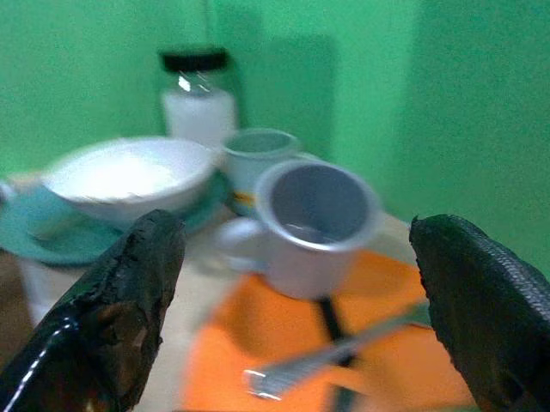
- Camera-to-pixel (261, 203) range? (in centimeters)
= 23.4
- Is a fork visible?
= yes
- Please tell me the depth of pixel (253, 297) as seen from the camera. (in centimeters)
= 27.2
